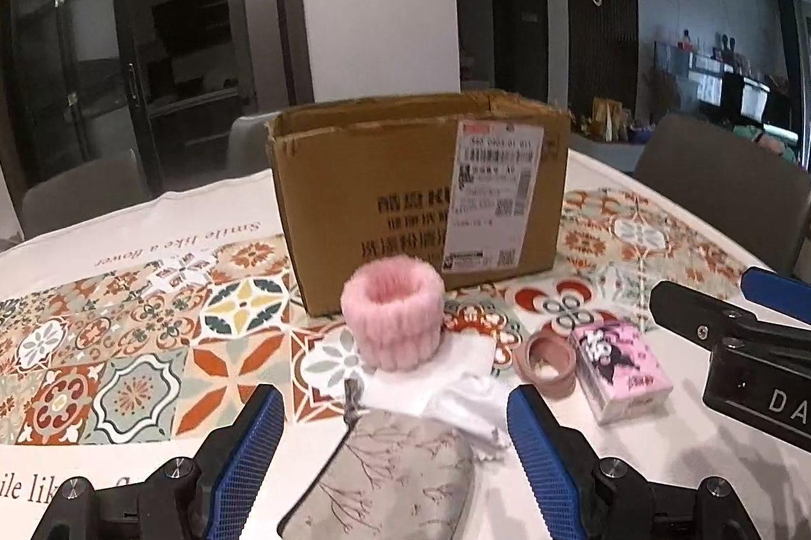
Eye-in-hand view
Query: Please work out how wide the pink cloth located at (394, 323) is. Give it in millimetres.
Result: approximately 63 millimeters
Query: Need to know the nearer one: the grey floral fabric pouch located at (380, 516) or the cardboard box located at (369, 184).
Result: the grey floral fabric pouch
